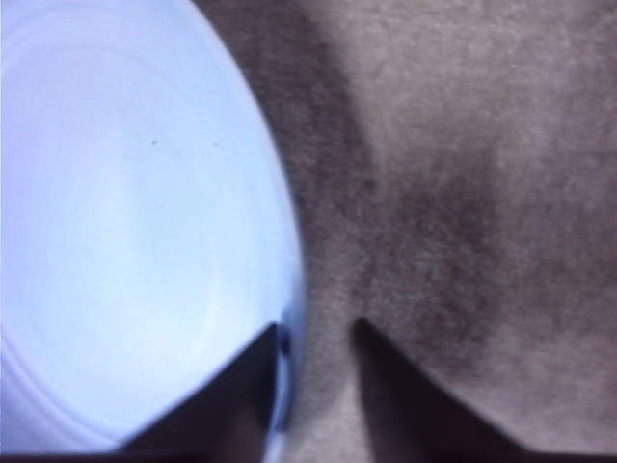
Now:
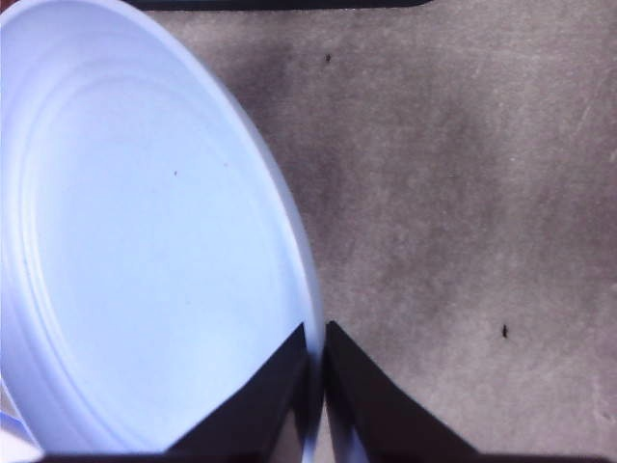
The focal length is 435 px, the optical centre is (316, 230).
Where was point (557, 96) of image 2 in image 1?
out of view
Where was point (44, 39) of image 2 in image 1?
out of view
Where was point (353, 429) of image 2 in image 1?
on the gripper
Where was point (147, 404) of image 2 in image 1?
out of view
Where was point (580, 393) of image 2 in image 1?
out of view
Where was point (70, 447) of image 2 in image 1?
out of view
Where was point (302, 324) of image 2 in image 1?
on the gripper
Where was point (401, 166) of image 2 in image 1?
[481, 120]
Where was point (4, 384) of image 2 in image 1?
out of view
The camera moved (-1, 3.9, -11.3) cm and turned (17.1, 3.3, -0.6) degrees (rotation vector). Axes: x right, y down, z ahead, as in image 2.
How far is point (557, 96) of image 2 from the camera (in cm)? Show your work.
Same point in image 1: out of view, so can't triangulate
Depth by eye ≈ 19.7 cm
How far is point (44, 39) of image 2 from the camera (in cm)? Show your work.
Same point in image 1: out of view, so can't triangulate
Depth by eye ≈ 15.2 cm
